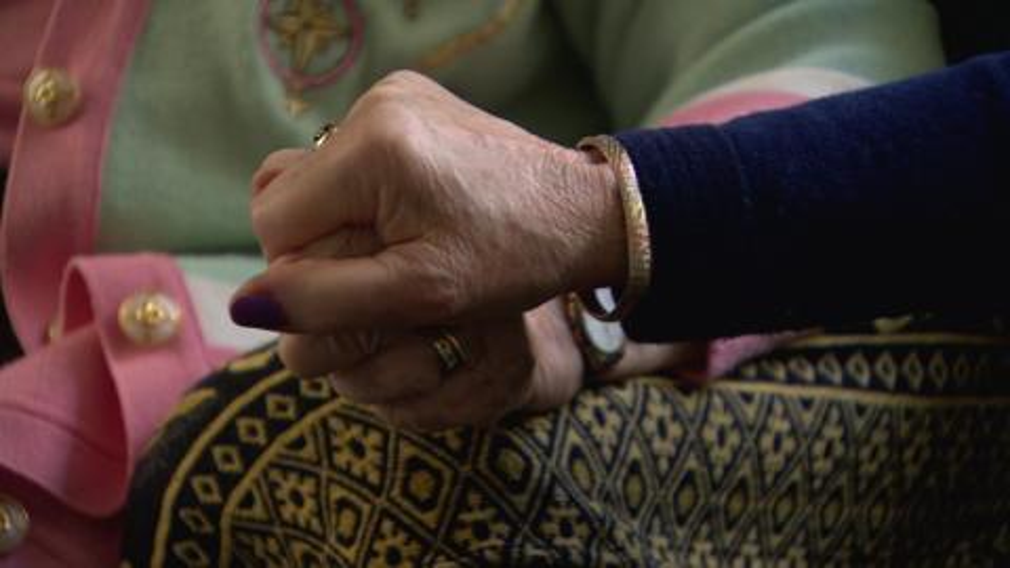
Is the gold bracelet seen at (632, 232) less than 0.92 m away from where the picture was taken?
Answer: Yes
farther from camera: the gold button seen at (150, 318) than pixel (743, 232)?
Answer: Yes
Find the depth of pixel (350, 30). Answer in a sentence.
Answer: The photo places pixel (350, 30) at a depth of 0.651 m.
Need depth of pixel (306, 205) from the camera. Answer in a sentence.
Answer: The camera is separated from pixel (306, 205) by 0.541 m.
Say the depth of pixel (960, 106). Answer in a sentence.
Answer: The distance between the lens and pixel (960, 106) is 0.589 m.
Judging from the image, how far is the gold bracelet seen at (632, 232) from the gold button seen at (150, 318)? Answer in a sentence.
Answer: The estimated distance from the gold button seen at (150, 318) to the gold bracelet seen at (632, 232) is 0.212 m.
